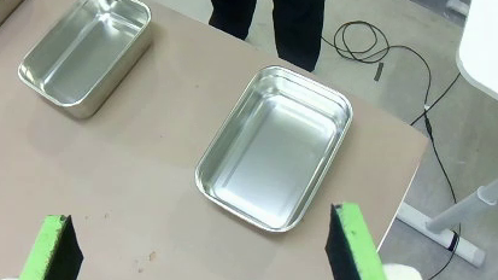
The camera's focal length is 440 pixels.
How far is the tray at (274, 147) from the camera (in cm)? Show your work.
True span ≈ 18.3 cm
Edge pixels: (236, 215), (312, 80)
Apparent span = √((312 − 236)² + (215 − 80)²) = 155 px
Distance from the camera = focal length × true span ÷ apparent span = 440 × 18.3 ÷ 155 = 51.9 cm
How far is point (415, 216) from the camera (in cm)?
126.8
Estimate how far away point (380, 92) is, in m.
1.496
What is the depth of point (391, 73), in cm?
152.5
